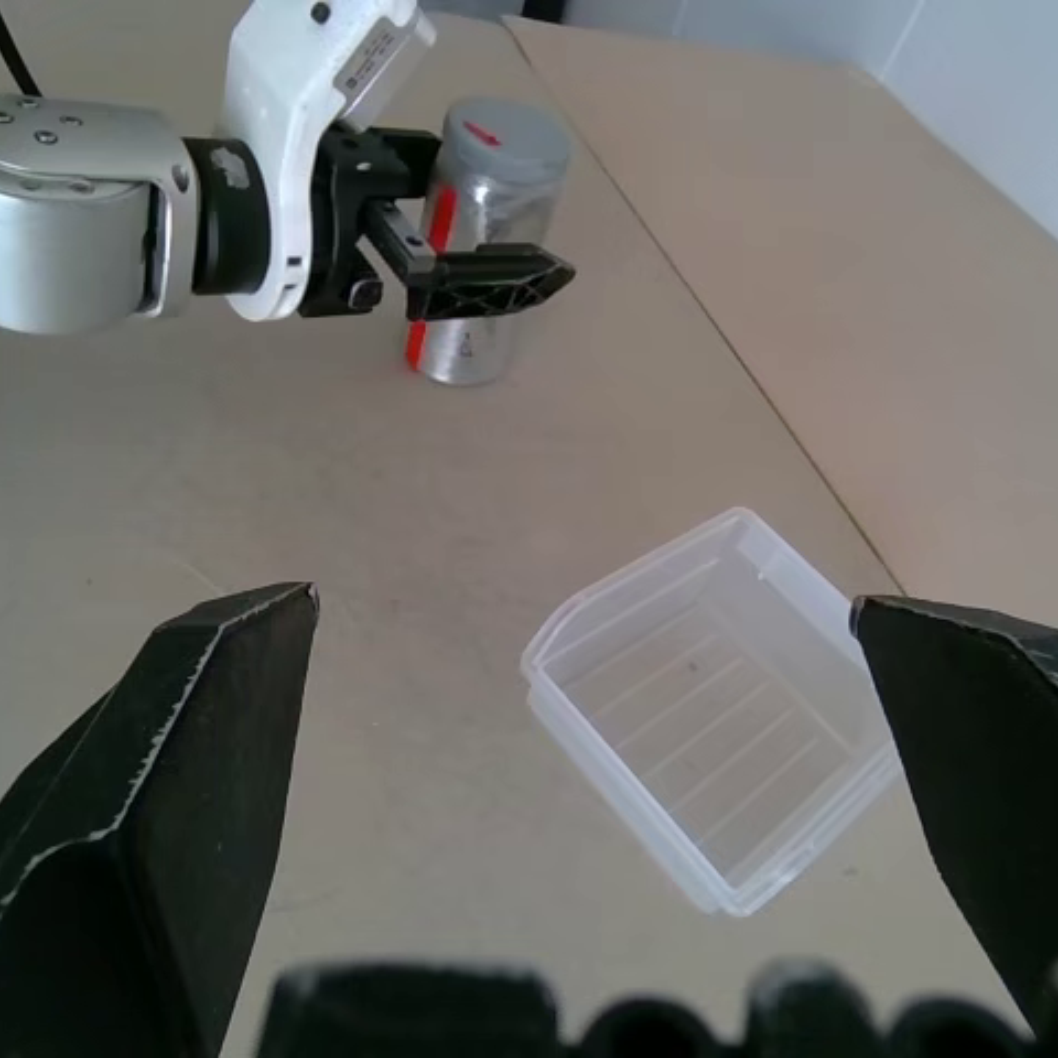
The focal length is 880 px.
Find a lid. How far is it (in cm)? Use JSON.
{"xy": [510, 142], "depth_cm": 32.3}
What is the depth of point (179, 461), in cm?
32.4
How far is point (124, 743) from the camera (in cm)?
6.4
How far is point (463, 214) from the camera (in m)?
0.331
